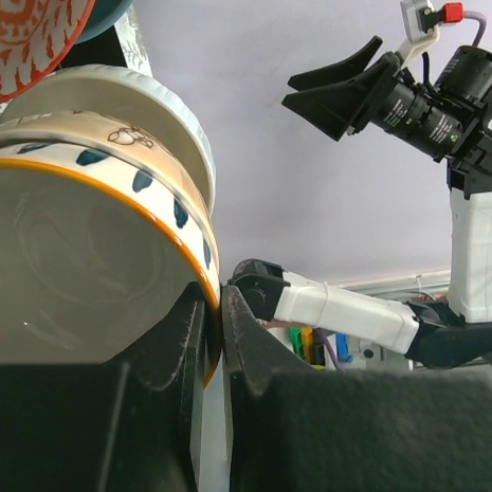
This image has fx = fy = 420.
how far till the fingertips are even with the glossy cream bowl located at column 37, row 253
Only counting the approach direction, the glossy cream bowl located at column 37, row 253 is forward of the fingertip plane by 2.3 centimetres.
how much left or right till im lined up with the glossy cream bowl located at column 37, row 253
Lining my fingers up with the glossy cream bowl located at column 37, row 253 takes a sideways move of 7.2 centimetres left.
